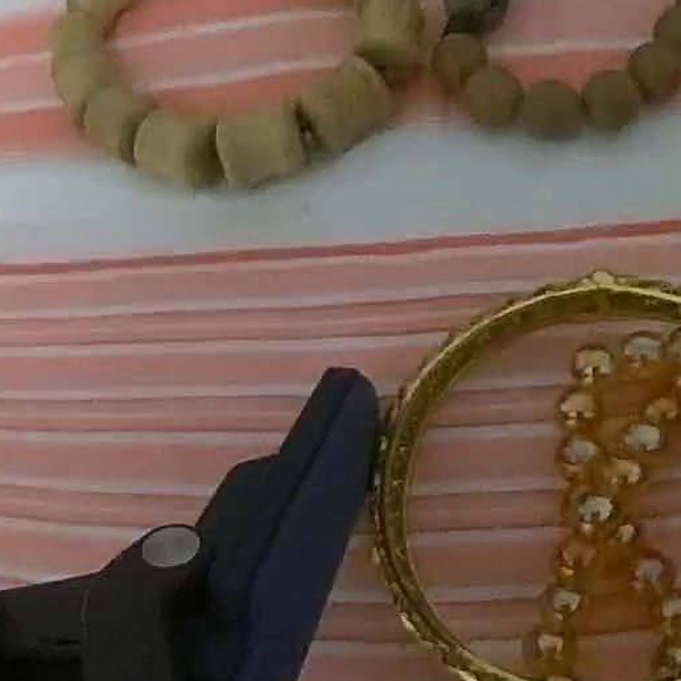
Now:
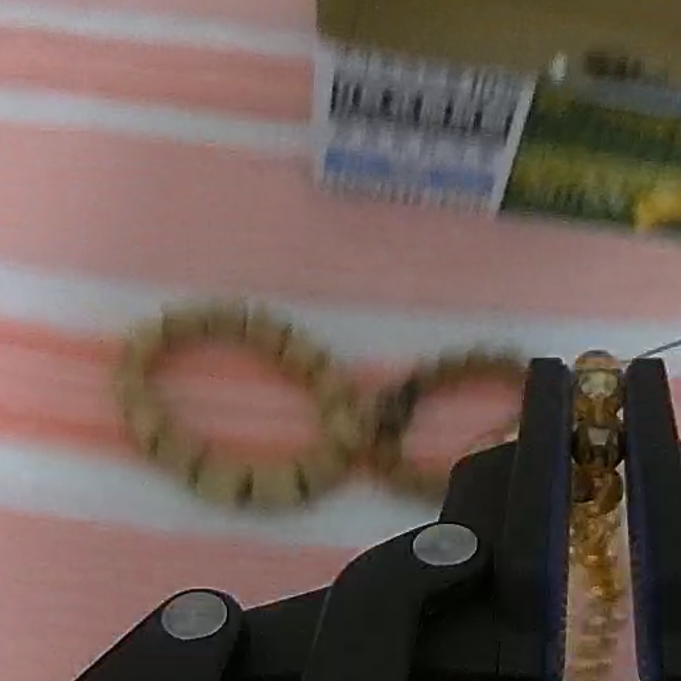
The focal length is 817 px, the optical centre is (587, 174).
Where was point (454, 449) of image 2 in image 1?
[585, 51]
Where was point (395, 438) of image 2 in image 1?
[476, 39]
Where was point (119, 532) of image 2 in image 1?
[29, 263]
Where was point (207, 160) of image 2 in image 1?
out of view
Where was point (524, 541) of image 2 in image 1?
on the gripper
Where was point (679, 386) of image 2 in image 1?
out of view
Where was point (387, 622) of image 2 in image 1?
on the gripper
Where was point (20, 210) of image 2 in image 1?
out of view
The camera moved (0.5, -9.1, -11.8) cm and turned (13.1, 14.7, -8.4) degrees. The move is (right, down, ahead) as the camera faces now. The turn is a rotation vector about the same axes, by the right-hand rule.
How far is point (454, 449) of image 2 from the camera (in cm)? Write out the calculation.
Same point in image 1: (585, 51)
Lens distortion: too large to triangulate
Depth by eye ≈ 28.3 cm
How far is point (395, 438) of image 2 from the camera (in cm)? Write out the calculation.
Same point in image 1: (476, 39)
Lens distortion: too large to triangulate
Depth by eye ≈ 27.5 cm
